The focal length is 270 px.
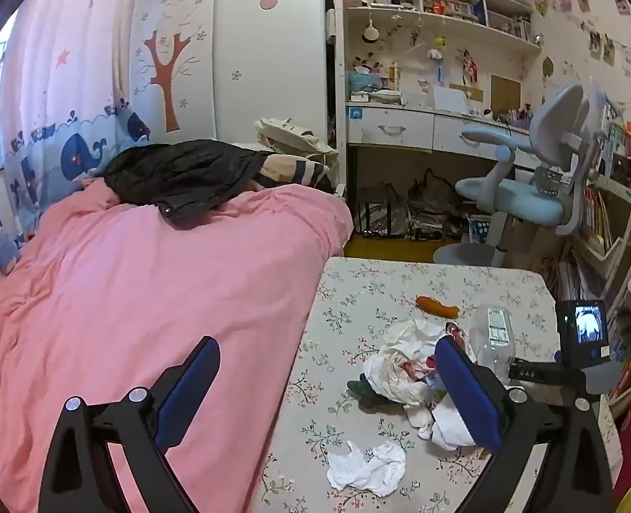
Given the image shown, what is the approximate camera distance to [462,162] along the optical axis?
1.539m

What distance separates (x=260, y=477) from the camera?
19.6cm

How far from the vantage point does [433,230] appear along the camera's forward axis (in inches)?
59.80

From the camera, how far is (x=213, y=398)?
241 millimetres

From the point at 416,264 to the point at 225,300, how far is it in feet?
1.266

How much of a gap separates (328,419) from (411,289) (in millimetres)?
293

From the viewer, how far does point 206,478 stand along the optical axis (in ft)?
0.553

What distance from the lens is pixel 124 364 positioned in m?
0.240

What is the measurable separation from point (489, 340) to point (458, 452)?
0.150 m

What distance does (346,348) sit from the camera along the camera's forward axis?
358 mm

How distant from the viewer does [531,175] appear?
39.40 inches

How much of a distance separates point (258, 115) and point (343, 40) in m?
0.539

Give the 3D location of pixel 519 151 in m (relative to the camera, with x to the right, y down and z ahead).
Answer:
(1.042, -0.554, 1.007)

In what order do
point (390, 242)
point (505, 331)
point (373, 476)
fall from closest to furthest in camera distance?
point (373, 476), point (505, 331), point (390, 242)

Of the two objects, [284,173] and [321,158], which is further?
[321,158]

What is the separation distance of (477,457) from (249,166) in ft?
2.796

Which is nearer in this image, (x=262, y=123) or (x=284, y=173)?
(x=284, y=173)

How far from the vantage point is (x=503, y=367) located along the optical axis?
253 millimetres

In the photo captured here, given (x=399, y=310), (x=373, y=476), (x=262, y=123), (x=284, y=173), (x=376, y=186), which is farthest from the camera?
(x=376, y=186)

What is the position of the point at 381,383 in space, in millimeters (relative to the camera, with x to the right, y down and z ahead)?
(68, 134, 253)

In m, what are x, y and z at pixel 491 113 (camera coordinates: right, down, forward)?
(1.169, -0.984, 1.329)

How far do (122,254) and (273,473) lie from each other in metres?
0.483

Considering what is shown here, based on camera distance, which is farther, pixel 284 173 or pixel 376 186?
pixel 376 186
